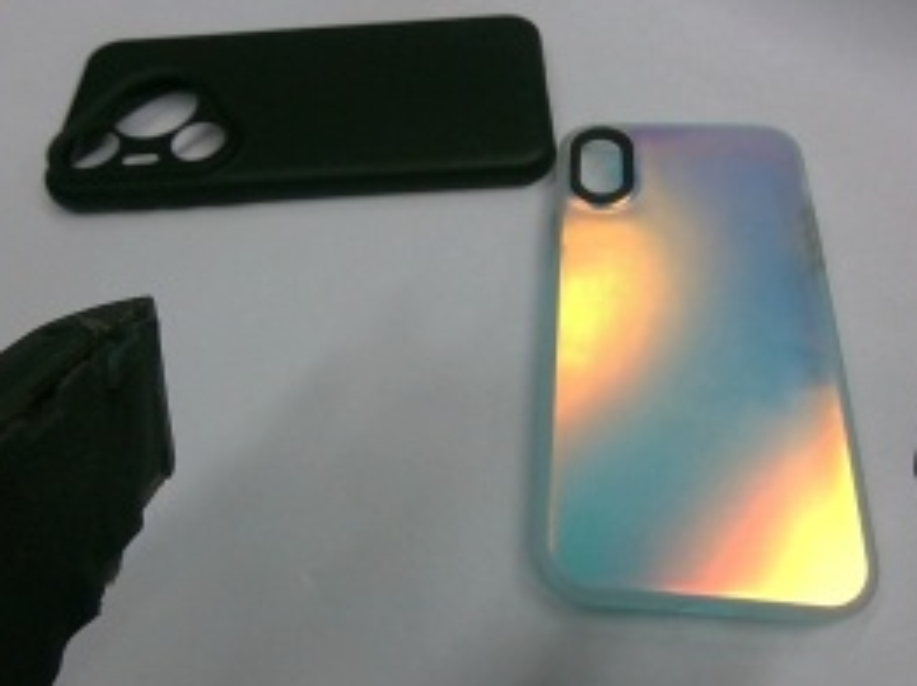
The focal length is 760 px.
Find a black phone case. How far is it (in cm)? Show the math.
Location: (309, 106)
Edges: (61, 129), (546, 98)
Apparent size = √((546 − 61)² + (129 − 98)²) = 486 px
True size ≈ 15.9 cm
Distance = focal length × true size / apparent size = 760 × 15.9 / 486 = 24.9 cm
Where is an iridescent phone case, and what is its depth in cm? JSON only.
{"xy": [698, 369], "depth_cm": 19.9}
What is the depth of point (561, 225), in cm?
22.3
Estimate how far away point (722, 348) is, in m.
0.20
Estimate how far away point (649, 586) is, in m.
0.17
